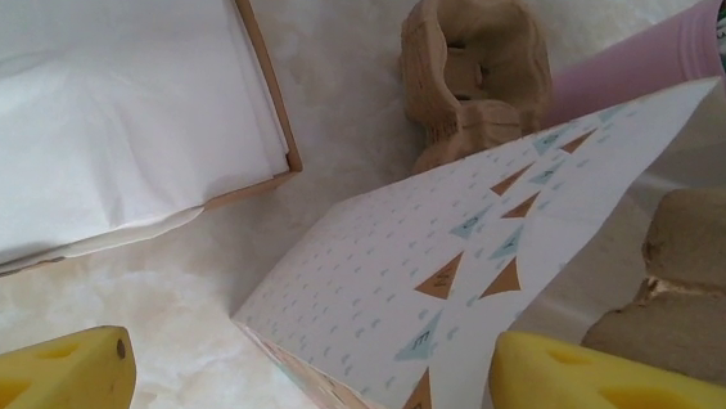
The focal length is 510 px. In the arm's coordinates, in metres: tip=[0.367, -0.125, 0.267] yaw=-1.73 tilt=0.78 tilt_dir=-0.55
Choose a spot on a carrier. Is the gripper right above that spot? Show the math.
Carrier: at (478, 70)
Where the gripper would land: (175, 315)
Error right in the picture: about 0.214 m
Error up in the picture: about 0.185 m
Picture right, in the arm's axes = (cos(yaw), sin(yaw)) = (cos(-1.73), sin(-1.73)) = (-0.159, -0.987)
Picture up, in the arm's axes = (-sin(yaw), cos(yaw)) = (0.987, -0.159)
Move = error right * picture right + error up * picture up = 0.214 * (-0.159, -0.987) + 0.185 * (0.987, -0.159) = (0.149, -0.241) m
Target = tip + move = (0.367, -0.125) + (0.149, -0.241) = (0.516, -0.366) m
Distance to move = sqrt(0.149^2 + (-0.241)^2) = 0.283 m
Lined up (within 0.02 m)? 0.283 >= 0.02, so no
